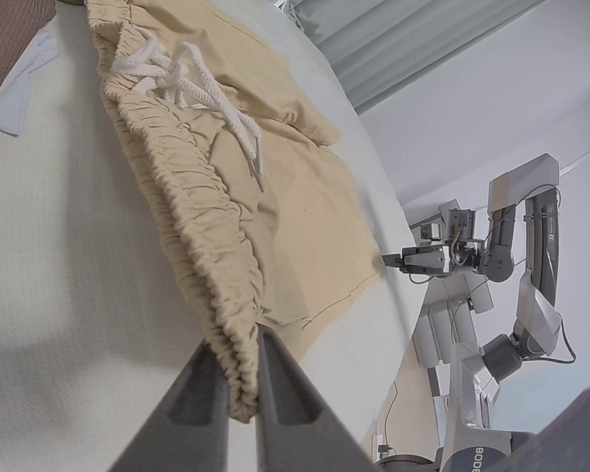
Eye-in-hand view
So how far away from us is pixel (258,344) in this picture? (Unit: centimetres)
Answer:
~7.9 centimetres.
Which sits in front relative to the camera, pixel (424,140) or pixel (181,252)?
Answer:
Pixel (181,252).
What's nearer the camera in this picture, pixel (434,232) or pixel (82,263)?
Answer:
Pixel (82,263).
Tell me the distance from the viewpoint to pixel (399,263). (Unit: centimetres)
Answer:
~49.5 centimetres.
